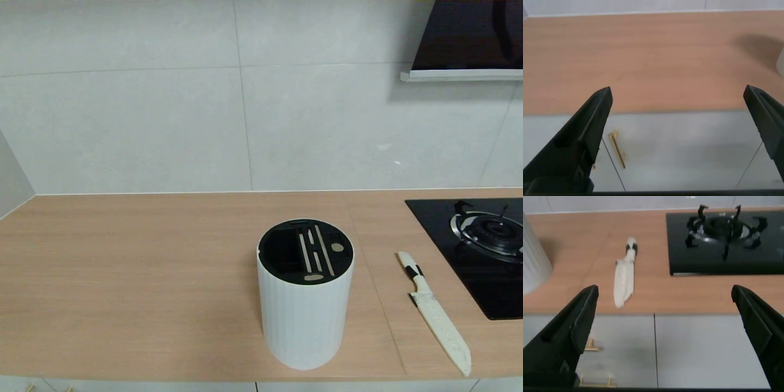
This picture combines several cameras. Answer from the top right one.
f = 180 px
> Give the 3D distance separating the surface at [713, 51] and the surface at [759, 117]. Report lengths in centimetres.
Roughly 40.8cm.
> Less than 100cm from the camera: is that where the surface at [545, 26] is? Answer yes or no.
yes
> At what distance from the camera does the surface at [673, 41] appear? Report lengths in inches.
Looks like 20.9in.
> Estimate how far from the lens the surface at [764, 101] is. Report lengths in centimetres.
Approximately 10.1cm.
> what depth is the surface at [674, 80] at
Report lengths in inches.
14.9in or so.
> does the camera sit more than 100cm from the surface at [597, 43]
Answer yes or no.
no
